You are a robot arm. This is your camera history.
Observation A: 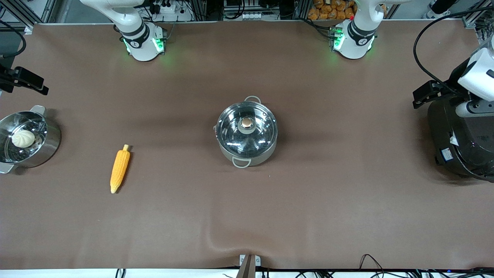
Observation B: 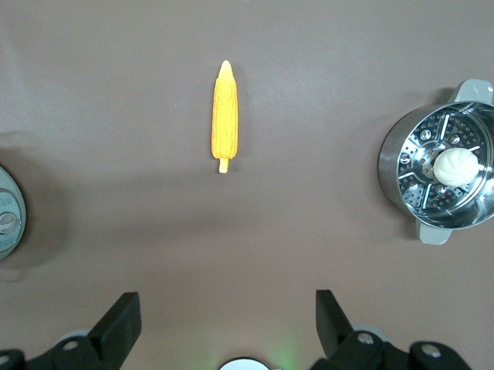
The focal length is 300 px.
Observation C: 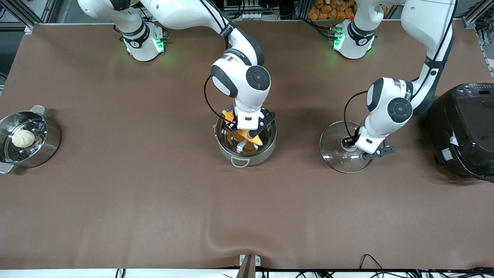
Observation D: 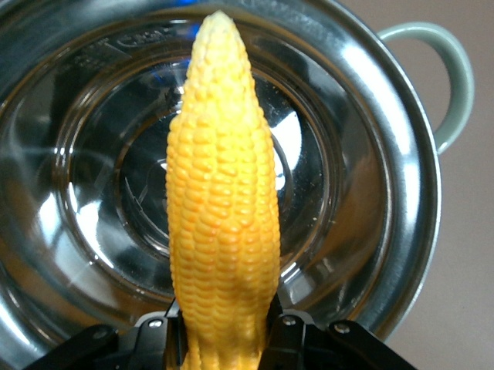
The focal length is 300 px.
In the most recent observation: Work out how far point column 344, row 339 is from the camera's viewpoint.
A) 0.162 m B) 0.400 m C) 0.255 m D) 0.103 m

D) 0.103 m

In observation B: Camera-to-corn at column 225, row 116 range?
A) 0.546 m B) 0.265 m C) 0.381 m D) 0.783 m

A) 0.546 m

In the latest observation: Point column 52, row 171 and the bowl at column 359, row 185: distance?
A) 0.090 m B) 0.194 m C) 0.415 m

B) 0.194 m

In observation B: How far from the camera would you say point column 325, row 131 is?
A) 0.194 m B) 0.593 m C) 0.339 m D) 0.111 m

B) 0.593 m

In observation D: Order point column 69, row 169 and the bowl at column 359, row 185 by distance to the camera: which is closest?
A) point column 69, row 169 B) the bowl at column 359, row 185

B) the bowl at column 359, row 185

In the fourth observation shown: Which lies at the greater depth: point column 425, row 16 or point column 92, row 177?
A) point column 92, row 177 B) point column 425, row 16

B) point column 425, row 16

